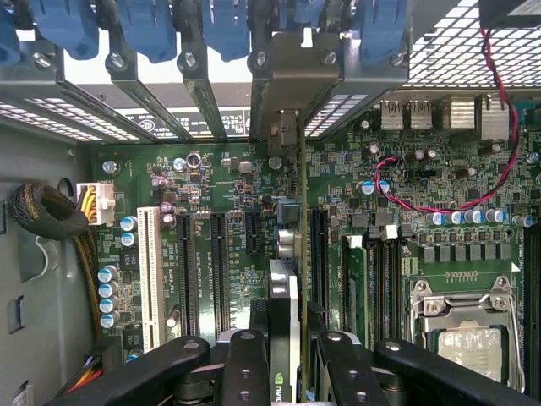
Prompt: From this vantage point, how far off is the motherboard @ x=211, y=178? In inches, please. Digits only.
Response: 8.1

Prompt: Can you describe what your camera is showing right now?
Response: I'm looking into an open computer case with a green circuit board, expansion slots, cables and a processor socket, with black gripper parts at the bottom edge.

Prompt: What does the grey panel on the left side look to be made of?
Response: Painted or bare metal

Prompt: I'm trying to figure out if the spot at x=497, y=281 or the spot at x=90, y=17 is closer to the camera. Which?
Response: spot at x=90, y=17

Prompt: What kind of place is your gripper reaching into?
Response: The inside of an open computer case

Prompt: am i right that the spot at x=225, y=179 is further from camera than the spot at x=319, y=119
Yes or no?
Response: Yes.

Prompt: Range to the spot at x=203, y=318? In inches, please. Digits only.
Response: 8.1

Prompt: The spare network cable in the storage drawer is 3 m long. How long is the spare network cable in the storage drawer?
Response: 3 m

